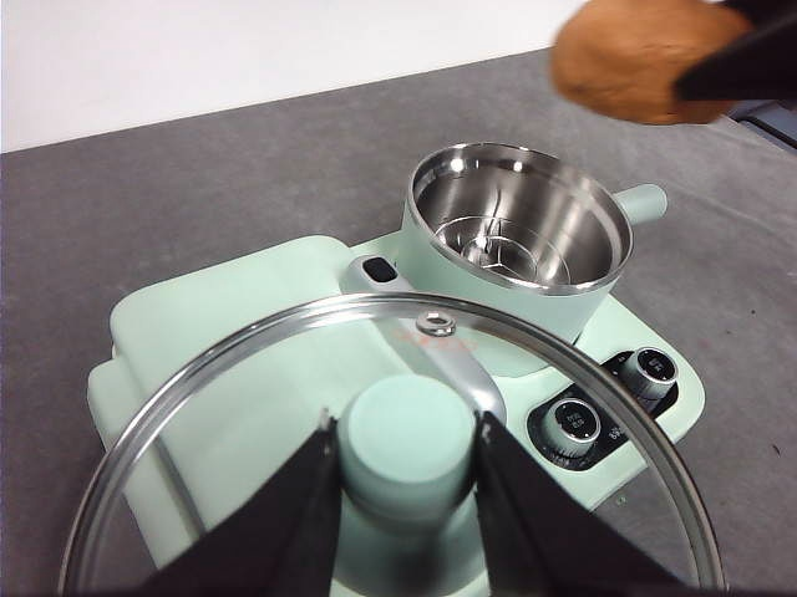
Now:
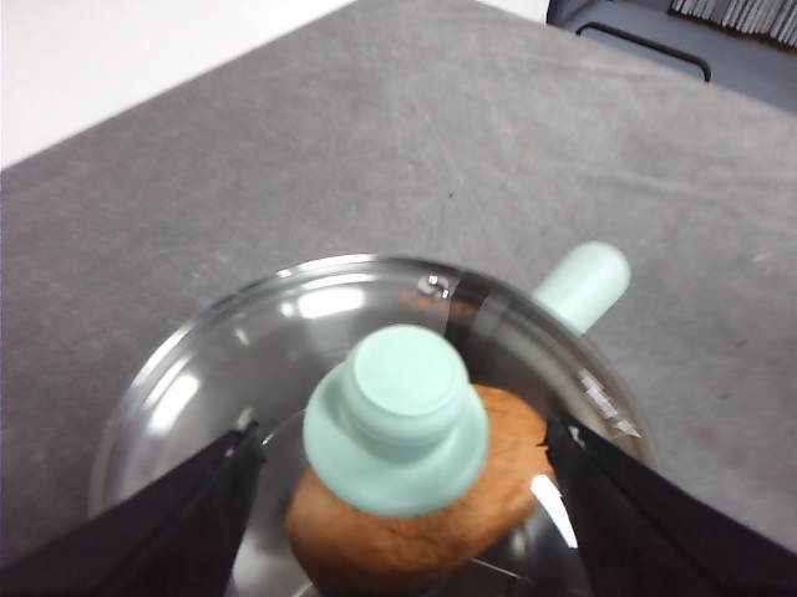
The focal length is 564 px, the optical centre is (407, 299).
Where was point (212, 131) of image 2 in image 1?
[433, 104]
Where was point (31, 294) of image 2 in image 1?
[321, 158]
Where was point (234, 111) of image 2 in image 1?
[449, 96]
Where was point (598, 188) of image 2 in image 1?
[687, 202]
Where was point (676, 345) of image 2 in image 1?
[704, 297]
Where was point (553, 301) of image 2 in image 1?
[620, 199]
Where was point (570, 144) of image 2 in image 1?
[677, 172]
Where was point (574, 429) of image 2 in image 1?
on the gripper
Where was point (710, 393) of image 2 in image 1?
[716, 327]
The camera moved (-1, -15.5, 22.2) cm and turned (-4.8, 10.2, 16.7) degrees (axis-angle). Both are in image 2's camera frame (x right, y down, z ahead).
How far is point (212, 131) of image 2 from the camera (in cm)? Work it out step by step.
Same point in image 1: (433, 104)
Lens distortion: small
With the camera's turn undone = (433, 104) rotated by (4.8, -10.2, -16.7) degrees = (265, 62)
Disparity in y = 62 − 131 = -69 px
Pixels from centre = 62 − 299 = -237 px
Depth = (focal length × move down − pixels from centre × move ahead) / disparity = (564 × (-15.5) − (-237) × 22.2) / (-69) = (-8742 − (-5261.4)) / (-69) = -3480.6 / (-69) = 50.4 cm
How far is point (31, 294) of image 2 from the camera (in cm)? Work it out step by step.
Same point in image 1: (321, 158)
Lens distortion: small
With the camera's turn undone = (321, 158) rotated by (4.8, -10.2, -16.7) degrees = (164, 147)
Disparity in y = 147 − 294 = -147 px
Pixels from centre = 147 − 299 = -152 px
Depth = (focal length × move down − pixels from centre × move ahead) / disparity = (564 × (-15.5) − (-152) × 22.2) / (-147) = (-8742 − (-3374.4)) / (-147) = -5367.6 / (-147) = 36.5 cm
